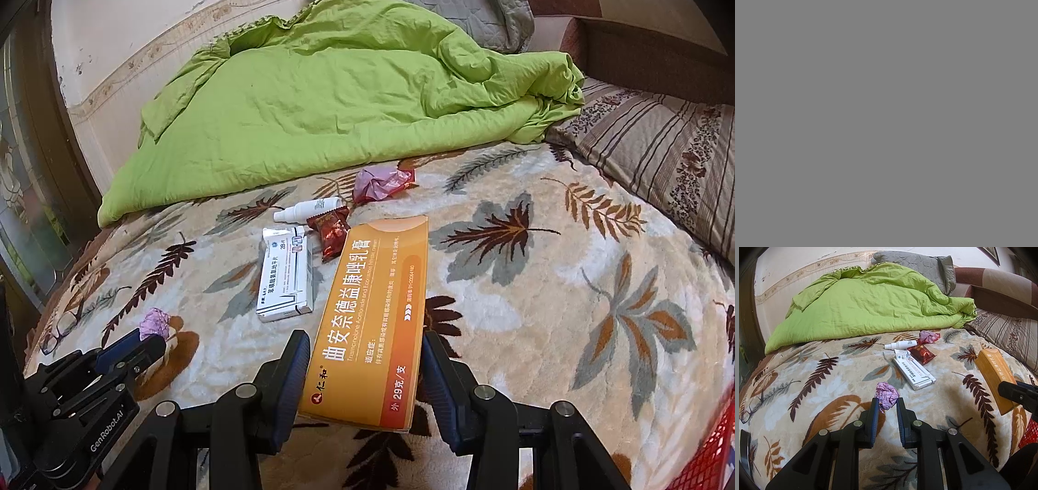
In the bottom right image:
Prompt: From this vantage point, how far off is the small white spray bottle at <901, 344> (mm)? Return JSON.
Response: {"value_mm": 329}

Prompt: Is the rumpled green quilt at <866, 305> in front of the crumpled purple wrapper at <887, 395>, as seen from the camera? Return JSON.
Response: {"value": false}

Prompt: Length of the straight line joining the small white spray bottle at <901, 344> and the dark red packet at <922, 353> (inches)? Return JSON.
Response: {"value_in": 2.9}

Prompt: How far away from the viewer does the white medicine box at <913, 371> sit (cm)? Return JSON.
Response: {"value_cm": 24.5}

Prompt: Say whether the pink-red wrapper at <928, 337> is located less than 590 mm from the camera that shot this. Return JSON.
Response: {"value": true}

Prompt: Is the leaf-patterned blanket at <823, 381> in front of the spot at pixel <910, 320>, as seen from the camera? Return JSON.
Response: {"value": true}

